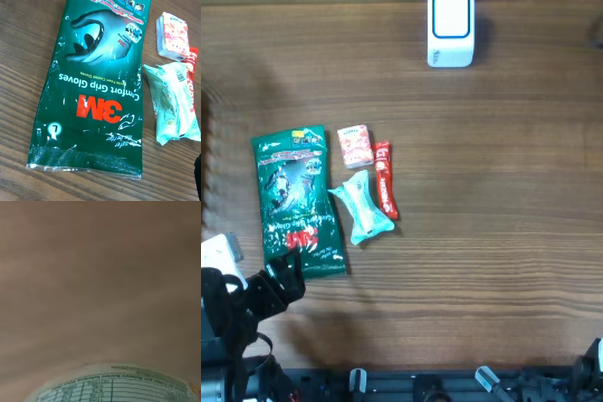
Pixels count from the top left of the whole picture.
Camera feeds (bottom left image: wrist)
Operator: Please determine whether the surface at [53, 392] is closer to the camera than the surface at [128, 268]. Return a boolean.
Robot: true
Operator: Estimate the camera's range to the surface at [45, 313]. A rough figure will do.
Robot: 235 millimeters, roughly.
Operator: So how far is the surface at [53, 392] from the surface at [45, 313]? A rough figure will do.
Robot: roughly 152 millimeters
